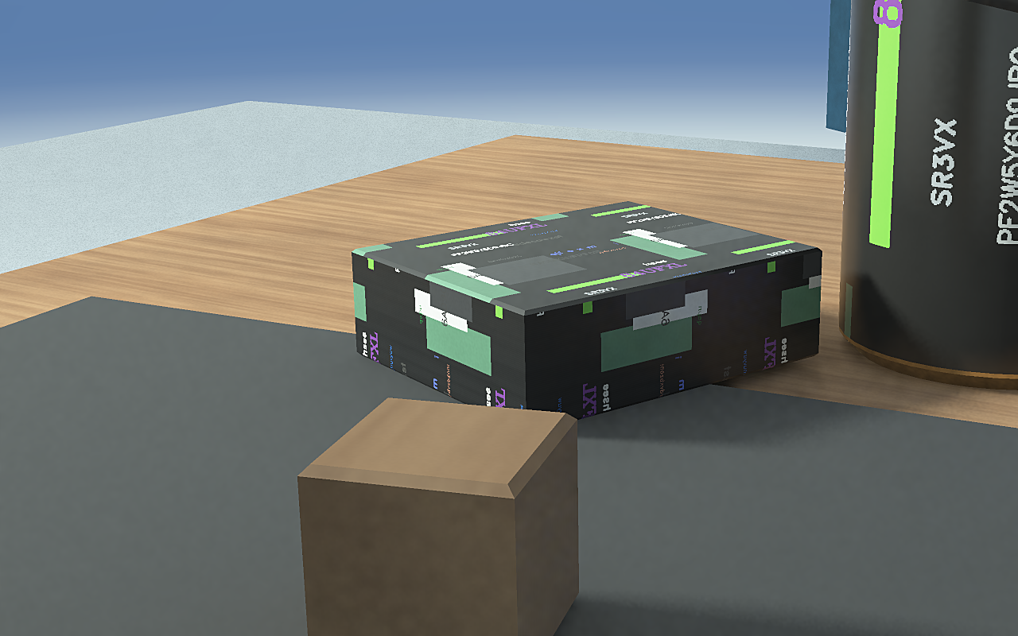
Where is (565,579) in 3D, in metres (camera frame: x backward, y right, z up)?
(-0.236, 0.009, -0.040)

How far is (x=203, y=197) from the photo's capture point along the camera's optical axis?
14.709ft

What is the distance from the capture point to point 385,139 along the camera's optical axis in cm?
540.0

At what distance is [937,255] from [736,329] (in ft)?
0.155

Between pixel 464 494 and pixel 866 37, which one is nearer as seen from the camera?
pixel 464 494

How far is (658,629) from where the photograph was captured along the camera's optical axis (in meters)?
0.236

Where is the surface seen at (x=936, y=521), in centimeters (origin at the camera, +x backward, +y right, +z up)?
(-27.2, 7.6, -3.6)

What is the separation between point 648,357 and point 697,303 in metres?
0.017

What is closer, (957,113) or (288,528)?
(288,528)

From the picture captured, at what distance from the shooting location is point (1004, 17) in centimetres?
32.1

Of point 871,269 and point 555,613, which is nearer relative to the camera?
point 555,613

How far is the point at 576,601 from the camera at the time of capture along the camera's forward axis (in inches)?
9.66

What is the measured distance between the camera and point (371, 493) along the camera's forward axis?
214mm

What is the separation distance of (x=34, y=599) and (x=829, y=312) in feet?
0.766

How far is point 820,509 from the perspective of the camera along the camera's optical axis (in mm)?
279

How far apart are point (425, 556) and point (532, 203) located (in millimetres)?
348

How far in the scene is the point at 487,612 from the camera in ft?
0.701

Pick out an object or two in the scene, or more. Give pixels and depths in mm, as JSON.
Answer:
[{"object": "box", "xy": [586, 308], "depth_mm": 320}]
